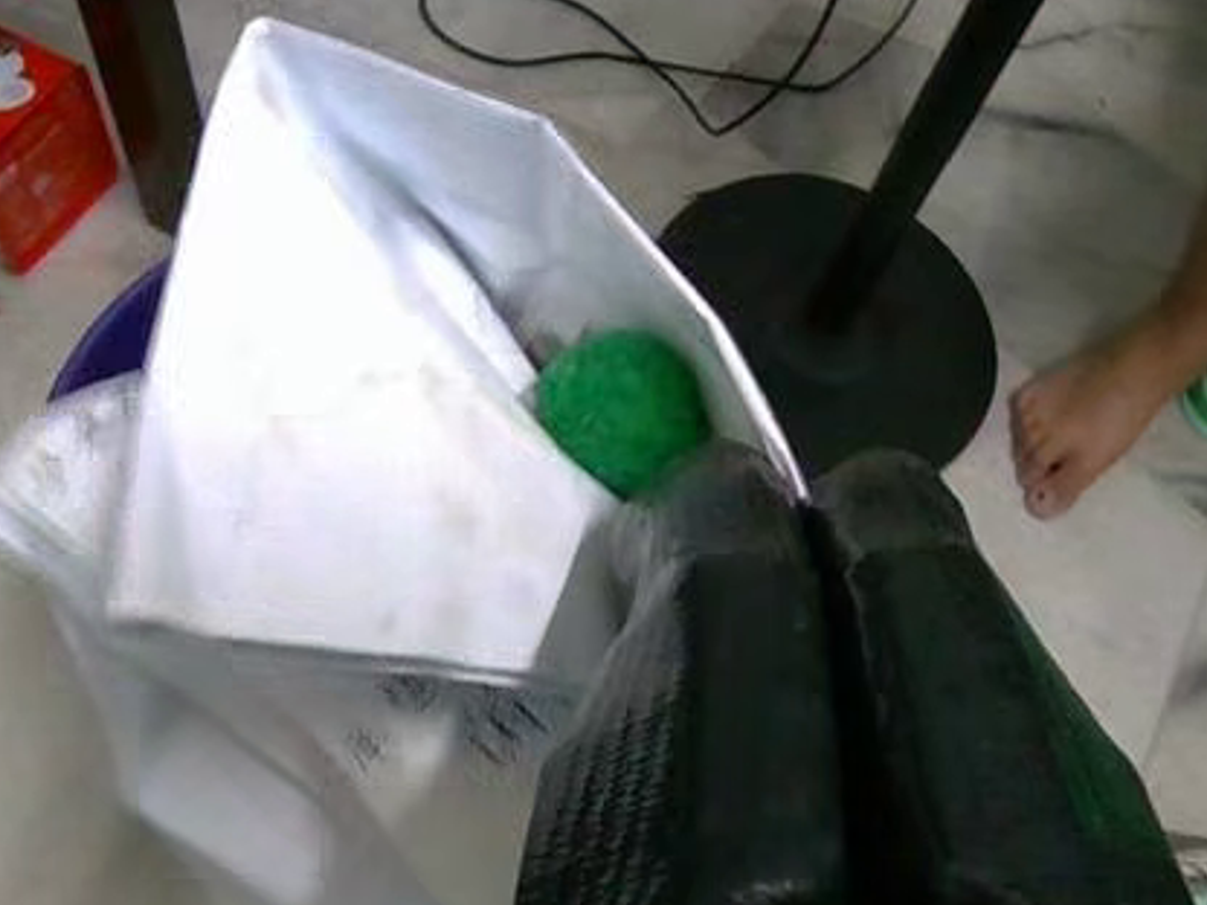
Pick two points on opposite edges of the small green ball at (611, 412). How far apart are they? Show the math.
Physical span ≈ 1.5 cm
Edge pixels: (563, 453), (681, 355)
Span in pixels = √((681 - 563)² + (453 - 355)²) = 153 px
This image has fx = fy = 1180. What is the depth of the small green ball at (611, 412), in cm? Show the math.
Depth = focal length × physical span / span in pixels = 1180 × 1.5 / 153 = 11.6 cm
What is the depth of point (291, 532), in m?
0.10
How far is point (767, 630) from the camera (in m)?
0.07
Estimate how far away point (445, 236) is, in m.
0.12
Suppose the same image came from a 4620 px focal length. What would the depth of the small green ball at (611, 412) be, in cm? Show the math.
Depth = focal length × physical span / span in pixels = 4620 × 1.5 / 153 = 45.3 cm
